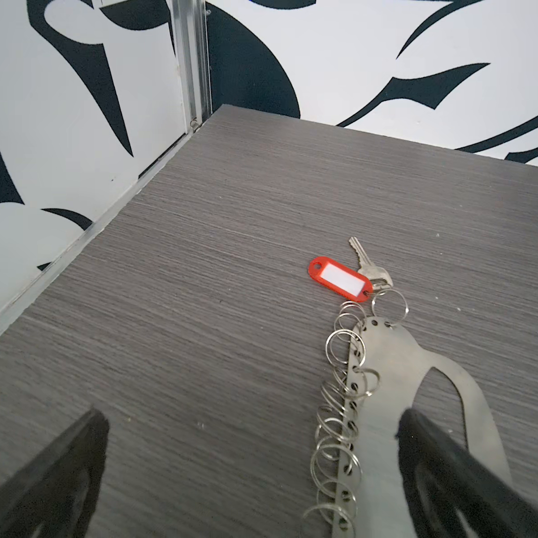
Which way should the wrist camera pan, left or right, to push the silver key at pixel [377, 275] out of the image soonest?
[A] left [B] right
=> A
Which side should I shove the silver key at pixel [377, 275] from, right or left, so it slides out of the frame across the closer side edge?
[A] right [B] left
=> B
